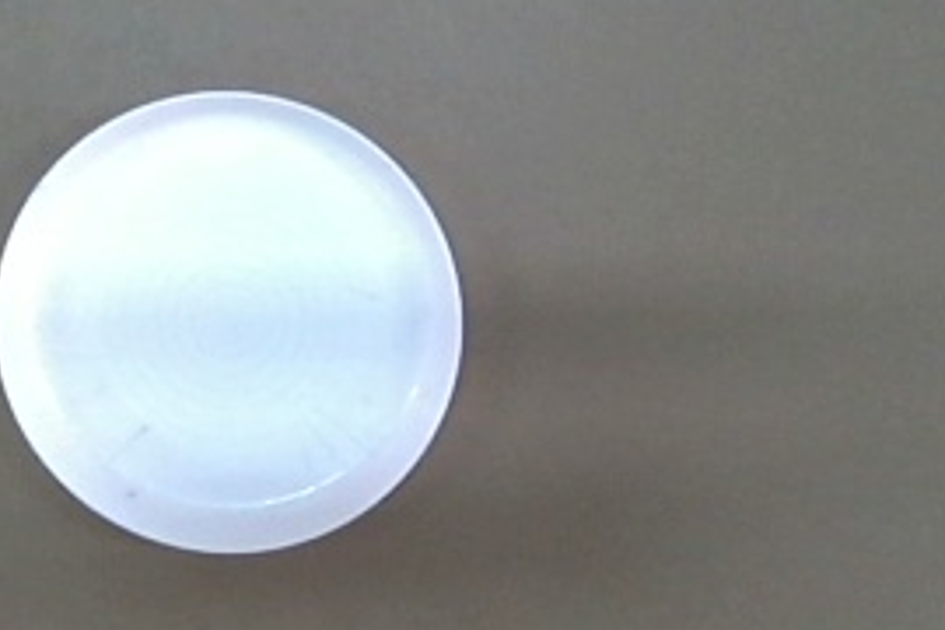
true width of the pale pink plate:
184 mm
